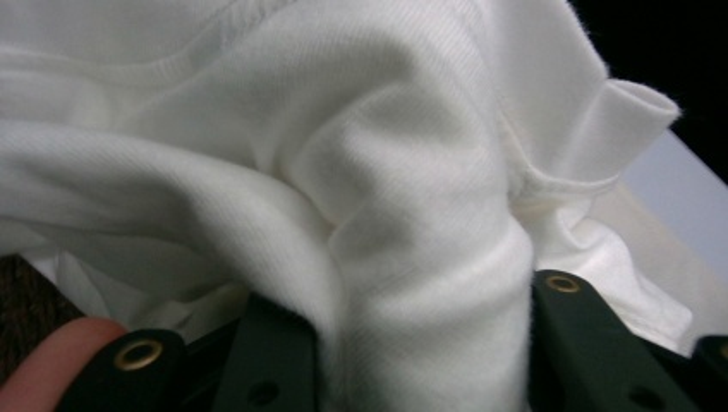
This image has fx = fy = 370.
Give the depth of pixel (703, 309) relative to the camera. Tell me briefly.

35.6 cm, roughly.

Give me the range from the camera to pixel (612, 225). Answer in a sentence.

I'd estimate 38.3 cm.

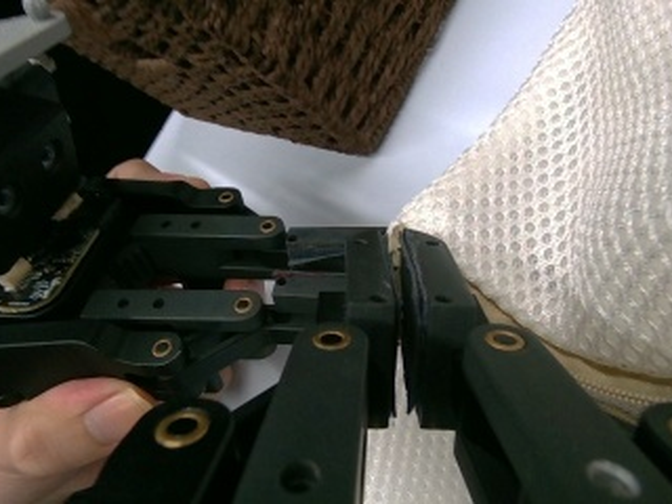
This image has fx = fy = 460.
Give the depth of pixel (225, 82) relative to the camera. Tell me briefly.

21.3 cm, roughly.

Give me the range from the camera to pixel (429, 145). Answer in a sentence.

I'd estimate 18.9 cm.

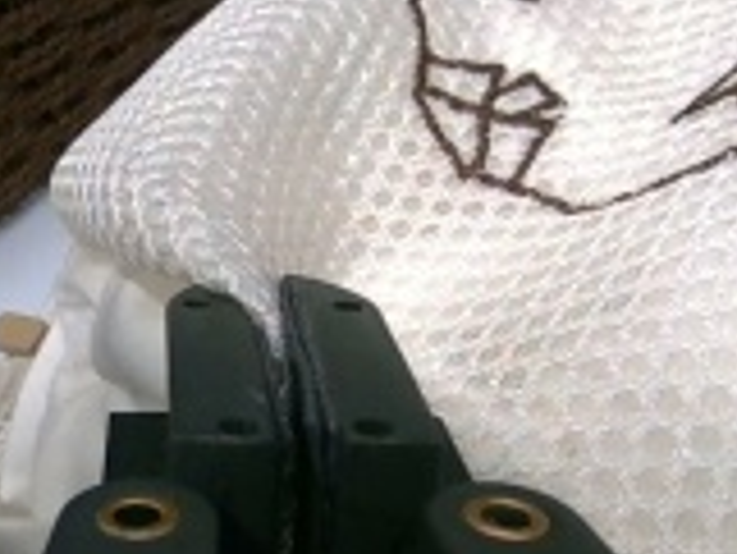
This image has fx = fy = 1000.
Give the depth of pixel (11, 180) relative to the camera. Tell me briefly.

27.9 cm, roughly.

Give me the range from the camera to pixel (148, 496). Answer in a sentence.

I'd estimate 7.3 cm.

